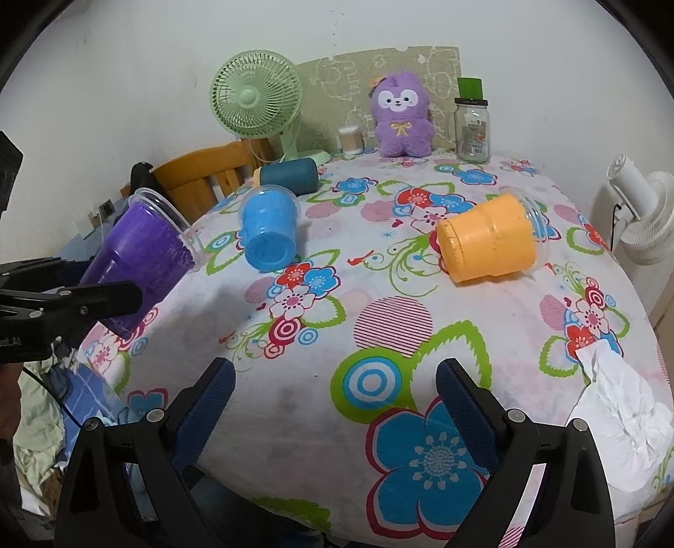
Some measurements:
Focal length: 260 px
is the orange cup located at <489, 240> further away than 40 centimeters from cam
No.
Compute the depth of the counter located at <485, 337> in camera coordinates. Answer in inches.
6.3
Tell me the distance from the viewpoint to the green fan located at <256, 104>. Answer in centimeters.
41.8
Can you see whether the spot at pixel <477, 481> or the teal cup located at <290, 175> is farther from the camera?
teal cup located at <290, 175>
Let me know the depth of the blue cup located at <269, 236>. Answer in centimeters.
23.9
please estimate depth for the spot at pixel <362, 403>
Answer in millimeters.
147
